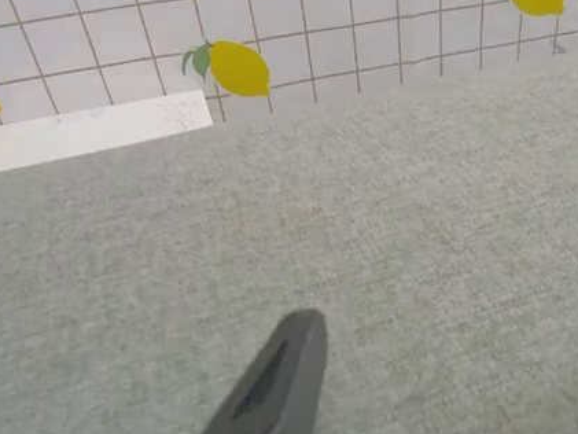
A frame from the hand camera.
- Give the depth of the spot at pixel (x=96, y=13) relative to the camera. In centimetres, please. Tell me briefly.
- Somewhere near 64.3 cm.
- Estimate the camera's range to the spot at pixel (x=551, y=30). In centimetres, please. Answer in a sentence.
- That's 74.0 cm.
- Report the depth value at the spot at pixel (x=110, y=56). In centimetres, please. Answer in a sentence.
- The camera is 66.7 cm from the spot at pixel (x=110, y=56).
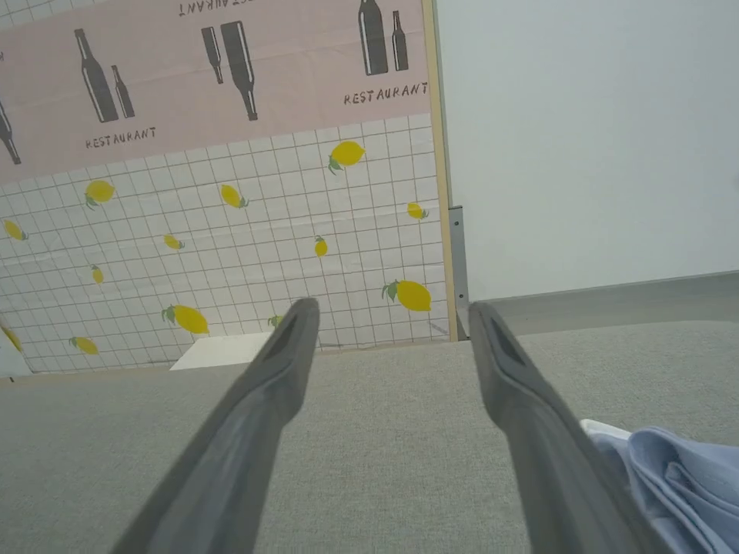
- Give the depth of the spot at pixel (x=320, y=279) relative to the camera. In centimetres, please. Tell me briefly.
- Somewhere near 90.3 cm.
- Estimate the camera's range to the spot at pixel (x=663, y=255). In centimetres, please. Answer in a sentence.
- That's 98.6 cm.
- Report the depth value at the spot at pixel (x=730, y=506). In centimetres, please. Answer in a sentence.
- The camera is 16.3 cm from the spot at pixel (x=730, y=506).
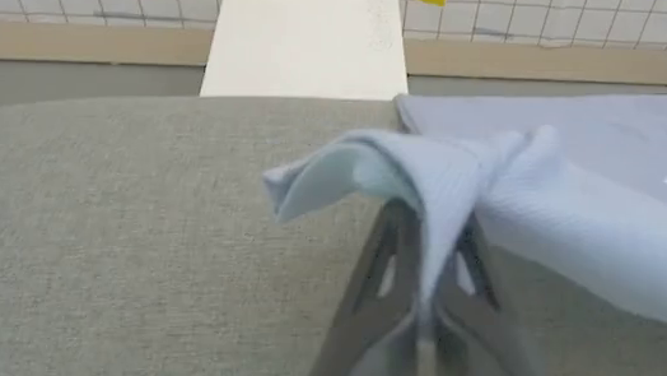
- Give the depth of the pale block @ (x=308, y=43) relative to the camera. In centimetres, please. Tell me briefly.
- Somewhere near 71.1 cm.
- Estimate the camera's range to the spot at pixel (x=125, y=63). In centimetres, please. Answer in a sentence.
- That's 88.6 cm.
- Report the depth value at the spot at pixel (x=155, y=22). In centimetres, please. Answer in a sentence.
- The camera is 83.4 cm from the spot at pixel (x=155, y=22).
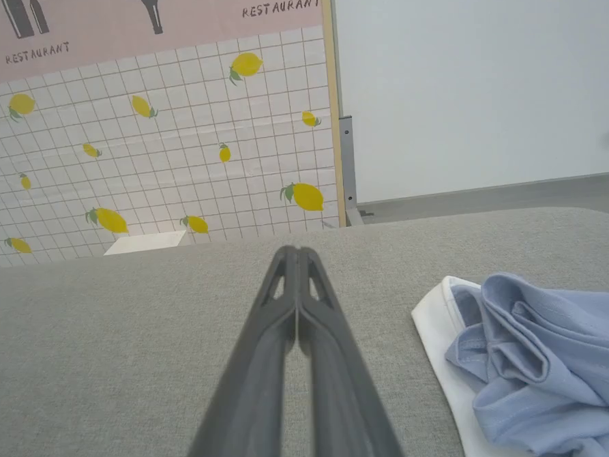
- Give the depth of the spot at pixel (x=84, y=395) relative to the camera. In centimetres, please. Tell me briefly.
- Somewhere near 23.9 cm.
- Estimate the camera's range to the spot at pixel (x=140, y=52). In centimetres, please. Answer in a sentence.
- That's 72.9 cm.
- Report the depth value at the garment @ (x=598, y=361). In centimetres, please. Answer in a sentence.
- The camera is 18.2 cm from the garment @ (x=598, y=361).
